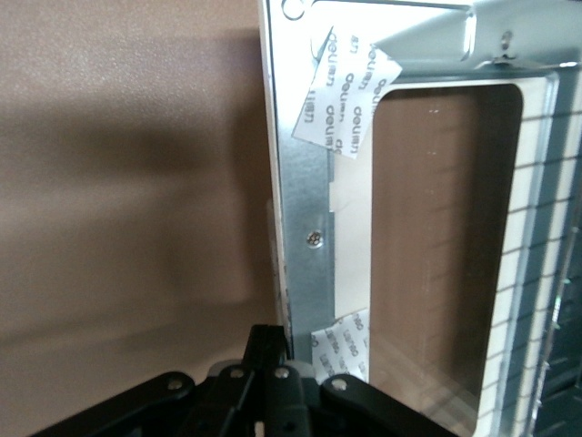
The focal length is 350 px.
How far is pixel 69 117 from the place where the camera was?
0.433 feet

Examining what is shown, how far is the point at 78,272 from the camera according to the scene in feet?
0.484

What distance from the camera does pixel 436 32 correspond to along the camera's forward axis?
0.121 meters

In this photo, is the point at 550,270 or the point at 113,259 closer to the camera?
the point at 113,259

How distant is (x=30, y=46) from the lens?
0.122m

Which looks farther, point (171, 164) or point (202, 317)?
point (202, 317)

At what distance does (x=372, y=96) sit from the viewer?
0.373ft

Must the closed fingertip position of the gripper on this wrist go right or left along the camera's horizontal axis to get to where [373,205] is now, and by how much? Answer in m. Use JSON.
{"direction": "right", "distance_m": 0.053}

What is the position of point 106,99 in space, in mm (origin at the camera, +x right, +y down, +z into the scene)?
(-73, -46, 135)

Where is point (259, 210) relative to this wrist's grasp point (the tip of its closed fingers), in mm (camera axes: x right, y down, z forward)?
(-8, -57, 17)

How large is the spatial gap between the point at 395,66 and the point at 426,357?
0.211 metres

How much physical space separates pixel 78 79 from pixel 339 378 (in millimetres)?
140

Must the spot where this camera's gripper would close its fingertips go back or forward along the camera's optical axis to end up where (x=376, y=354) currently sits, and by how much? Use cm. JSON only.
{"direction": "forward", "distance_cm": 7.5}

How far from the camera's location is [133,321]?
0.162m

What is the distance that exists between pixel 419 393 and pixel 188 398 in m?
0.216

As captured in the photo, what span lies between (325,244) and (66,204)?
0.342ft

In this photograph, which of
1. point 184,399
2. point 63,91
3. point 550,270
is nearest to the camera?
point 184,399

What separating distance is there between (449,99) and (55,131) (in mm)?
192

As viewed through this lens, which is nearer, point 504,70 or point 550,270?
point 504,70

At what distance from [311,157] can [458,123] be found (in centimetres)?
13.3

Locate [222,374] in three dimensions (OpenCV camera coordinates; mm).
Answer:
(-22, 47, 105)

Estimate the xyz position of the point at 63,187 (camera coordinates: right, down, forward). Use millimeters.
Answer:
(-92, -13, 137)

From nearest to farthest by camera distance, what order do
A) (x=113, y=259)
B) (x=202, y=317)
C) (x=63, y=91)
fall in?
(x=63, y=91)
(x=113, y=259)
(x=202, y=317)

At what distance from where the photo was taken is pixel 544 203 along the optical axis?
7.25 inches

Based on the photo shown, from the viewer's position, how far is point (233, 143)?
15.8 cm

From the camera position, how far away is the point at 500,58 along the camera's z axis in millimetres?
139

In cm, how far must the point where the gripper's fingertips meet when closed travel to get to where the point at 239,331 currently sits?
3.7
